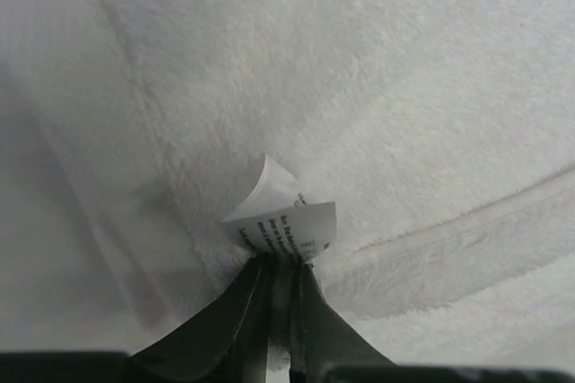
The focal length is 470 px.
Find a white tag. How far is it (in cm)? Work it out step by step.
Position in the image: (275, 220)
Endpoints: (262, 253), (303, 193)
Size in pixels = √((303 - 262)² + (253 - 193)²) = 73 px
Real size ≈ 2.2 cm
Depth = focal length · real size / size in pixels = 470 · 2.2 / 73 = 14.2 cm
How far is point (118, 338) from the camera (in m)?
0.149
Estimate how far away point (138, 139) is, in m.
0.120
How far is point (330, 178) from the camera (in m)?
0.143
